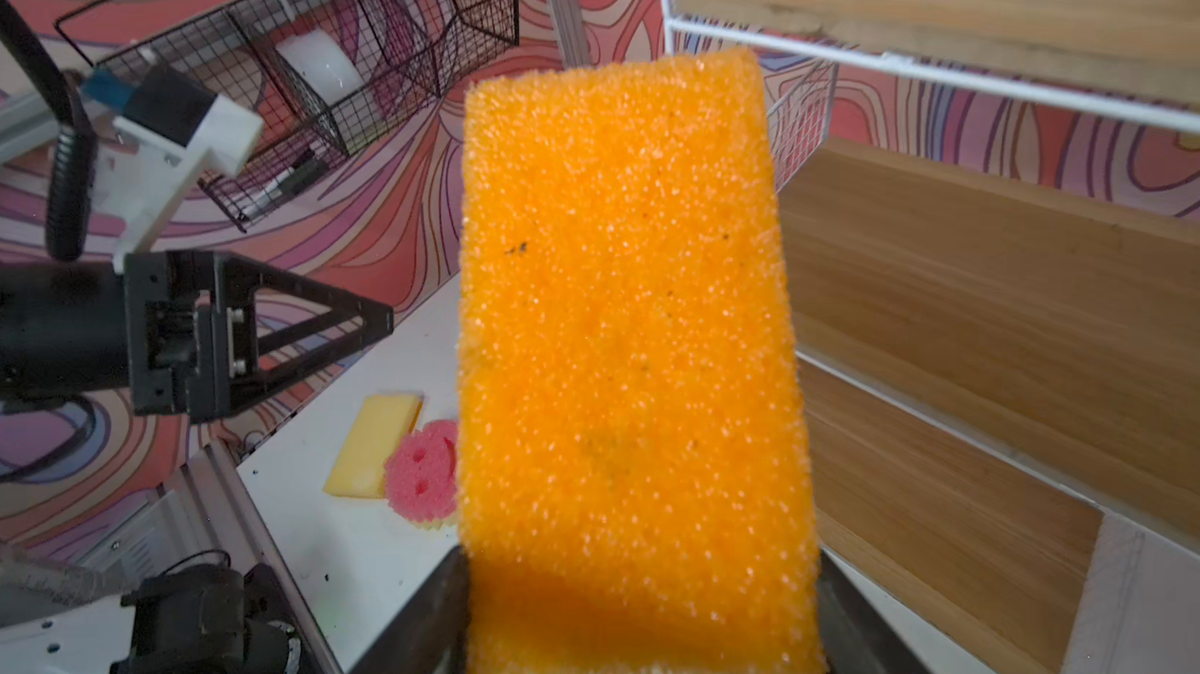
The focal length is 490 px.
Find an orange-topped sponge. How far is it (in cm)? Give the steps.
Location: (629, 311)
Endpoints: (459, 399), (796, 369)
Size in pixels = sqrt((796 - 459)**2 + (399 - 369)**2) = 338 px
Real size ~ 6.6 cm
Depth = focal length * real size / size in pixels = 490 * 6.6 / 338 = 9.6 cm
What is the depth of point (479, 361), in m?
0.10
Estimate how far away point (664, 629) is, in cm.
8.4
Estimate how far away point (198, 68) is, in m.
0.47
